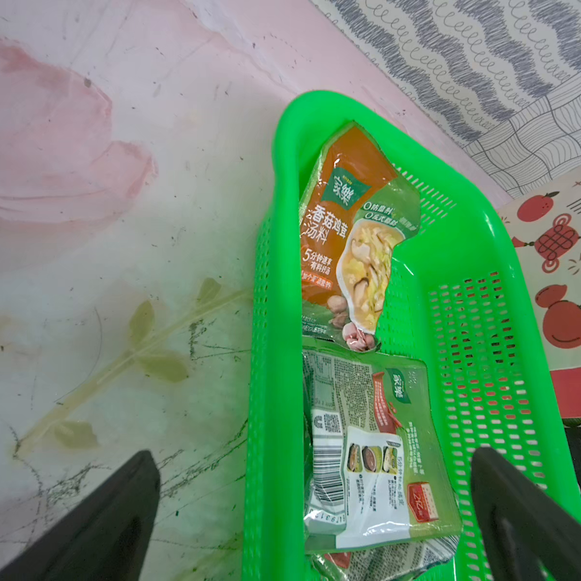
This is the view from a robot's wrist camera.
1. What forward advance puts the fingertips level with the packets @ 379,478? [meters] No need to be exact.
0.09
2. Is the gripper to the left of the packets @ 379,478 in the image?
Yes.
